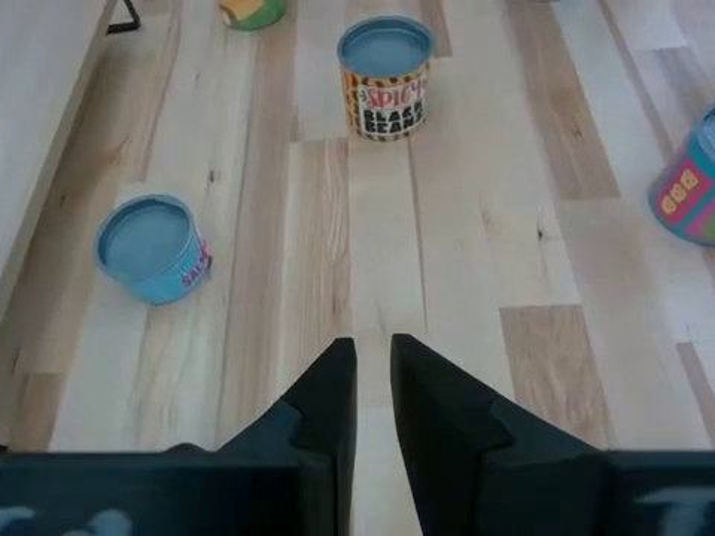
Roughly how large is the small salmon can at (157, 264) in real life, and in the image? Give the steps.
True size ≈ 7.3 cm
Endpoints: (126, 202), (175, 300)
Size in pixels = √((175 - 126)² + (300 - 202)²) = 110 px
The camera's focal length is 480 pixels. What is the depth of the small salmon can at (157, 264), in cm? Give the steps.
Depth = focal length × true size / size in pixels = 480 × 7.3 / 110 = 31.9 cm
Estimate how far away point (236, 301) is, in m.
0.311
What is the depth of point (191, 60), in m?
0.438
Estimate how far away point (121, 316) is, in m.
0.314
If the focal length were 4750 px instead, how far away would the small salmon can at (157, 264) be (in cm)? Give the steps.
Depth = focal length × true size / size in pixels = 4750 × 7.3 / 110 = 315.2 cm
